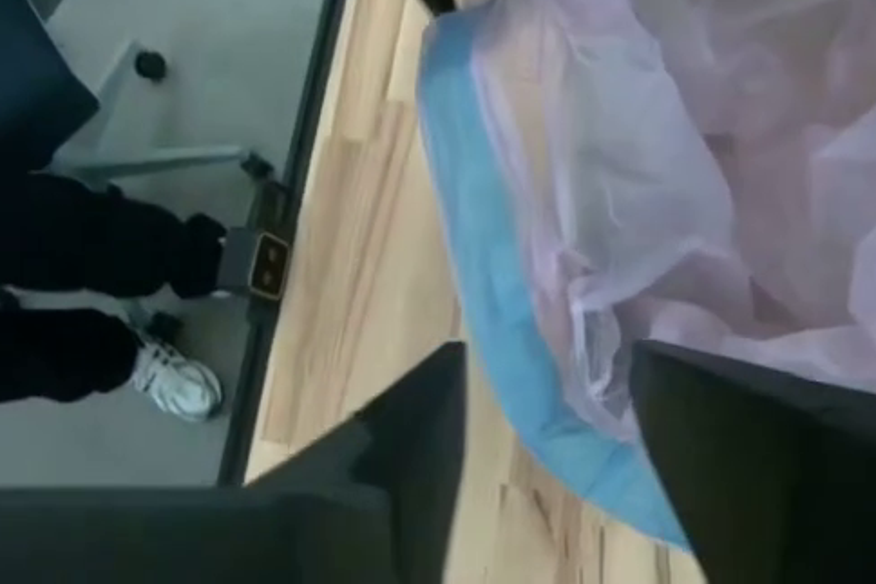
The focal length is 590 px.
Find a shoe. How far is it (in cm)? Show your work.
Position in the image: (165, 376)
Edge pixels: (136, 362), (219, 406)
Apparent size = sqrt((219 - 136)^2 + (406 - 362)^2) = 94 px
True size ≈ 17.6 cm
Depth = focal length * true size / apparent size = 590 * 17.6 / 94 = 110.5 cm
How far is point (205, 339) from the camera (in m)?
1.227
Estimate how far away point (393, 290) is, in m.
0.445
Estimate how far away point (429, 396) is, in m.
0.082
